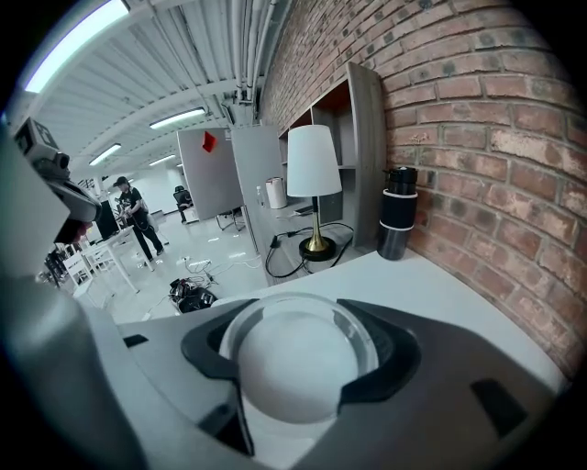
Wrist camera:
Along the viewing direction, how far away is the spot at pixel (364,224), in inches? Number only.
17.9
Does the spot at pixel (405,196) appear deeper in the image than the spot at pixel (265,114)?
No
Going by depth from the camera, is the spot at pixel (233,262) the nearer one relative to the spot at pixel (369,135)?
No
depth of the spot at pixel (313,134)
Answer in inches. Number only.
11.7
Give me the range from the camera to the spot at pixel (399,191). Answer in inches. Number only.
11.1
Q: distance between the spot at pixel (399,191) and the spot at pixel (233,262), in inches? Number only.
72.7
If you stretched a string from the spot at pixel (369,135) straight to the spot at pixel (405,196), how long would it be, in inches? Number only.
8.6
